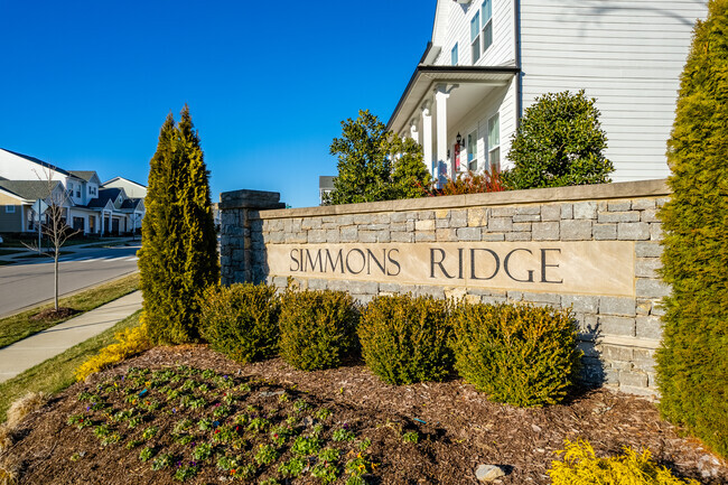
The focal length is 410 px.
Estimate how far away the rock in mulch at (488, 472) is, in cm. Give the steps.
Edges: (474, 473), (505, 473)
Actual size ~ 20.0 cm
Size in the image = 505 - 474 = 31 px
Depth = focal length * actual size / size in the image = 410 * 20.0 / 31 = 264.5 cm
